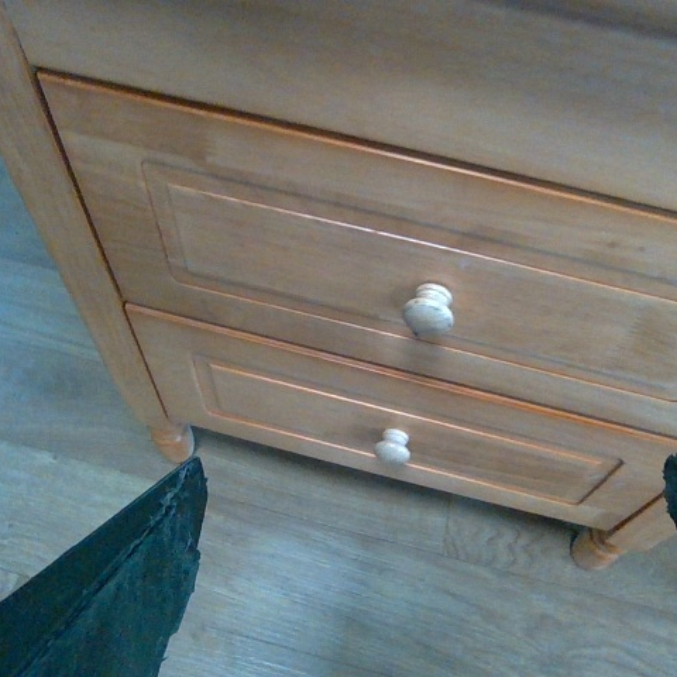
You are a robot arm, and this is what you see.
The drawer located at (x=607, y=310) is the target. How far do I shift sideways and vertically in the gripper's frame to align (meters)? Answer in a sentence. It's 0.10 meters to the right and 0.05 meters down in the gripper's frame.
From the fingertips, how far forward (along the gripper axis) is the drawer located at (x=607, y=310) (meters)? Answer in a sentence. The approach-axis offset between the TCP and the drawer located at (x=607, y=310) is 0.16 meters.
